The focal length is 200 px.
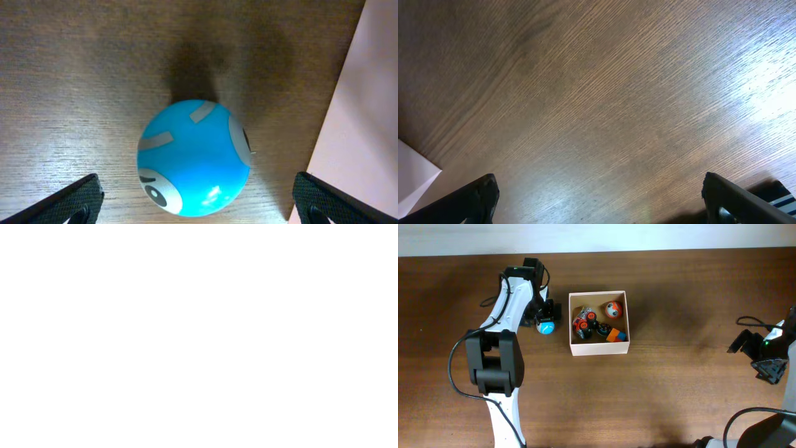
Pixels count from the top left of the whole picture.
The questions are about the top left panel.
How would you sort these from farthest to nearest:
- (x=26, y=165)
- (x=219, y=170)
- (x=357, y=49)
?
(x=26, y=165) > (x=357, y=49) > (x=219, y=170)

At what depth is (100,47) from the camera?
11.2 centimetres

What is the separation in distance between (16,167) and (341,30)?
23.4 cm

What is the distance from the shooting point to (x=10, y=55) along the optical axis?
111mm

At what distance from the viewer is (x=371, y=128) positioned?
100 millimetres

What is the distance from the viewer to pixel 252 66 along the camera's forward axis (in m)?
0.12

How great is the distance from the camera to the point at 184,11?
0.11m

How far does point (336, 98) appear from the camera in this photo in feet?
0.41

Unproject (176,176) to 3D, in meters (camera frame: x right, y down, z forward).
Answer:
(-0.009, 0.026, 0.082)

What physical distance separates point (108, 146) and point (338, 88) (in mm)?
155

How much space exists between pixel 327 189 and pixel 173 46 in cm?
9.9

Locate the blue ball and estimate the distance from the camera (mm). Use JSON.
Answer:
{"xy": [194, 158], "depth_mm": 83}

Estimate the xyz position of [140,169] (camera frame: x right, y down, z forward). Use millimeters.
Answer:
(-27, 26, 91)

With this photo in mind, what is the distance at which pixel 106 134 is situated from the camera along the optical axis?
13.7 cm

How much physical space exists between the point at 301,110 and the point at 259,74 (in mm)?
42

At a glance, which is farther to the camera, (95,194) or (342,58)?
(342,58)

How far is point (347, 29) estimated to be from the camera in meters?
0.12

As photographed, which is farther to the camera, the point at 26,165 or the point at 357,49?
the point at 26,165
